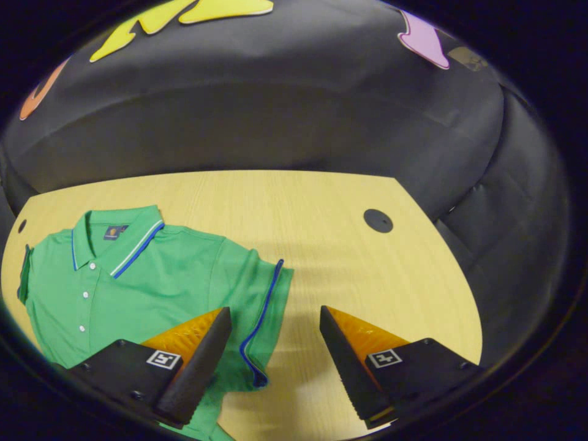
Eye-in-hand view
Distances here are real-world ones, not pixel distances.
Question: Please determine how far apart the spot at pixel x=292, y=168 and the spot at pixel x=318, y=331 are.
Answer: Around 32.5 centimeters, point to point.

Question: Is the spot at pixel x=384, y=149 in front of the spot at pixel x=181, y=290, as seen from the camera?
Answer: no

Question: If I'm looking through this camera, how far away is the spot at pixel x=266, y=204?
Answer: Estimated at 28.8 centimeters.

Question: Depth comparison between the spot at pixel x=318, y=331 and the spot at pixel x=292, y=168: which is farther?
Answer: The spot at pixel x=292, y=168 is further.

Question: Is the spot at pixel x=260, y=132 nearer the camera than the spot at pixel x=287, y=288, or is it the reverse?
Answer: I'd say the spot at pixel x=287, y=288.

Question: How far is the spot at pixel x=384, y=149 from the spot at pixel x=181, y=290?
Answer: About 44.1 centimeters.

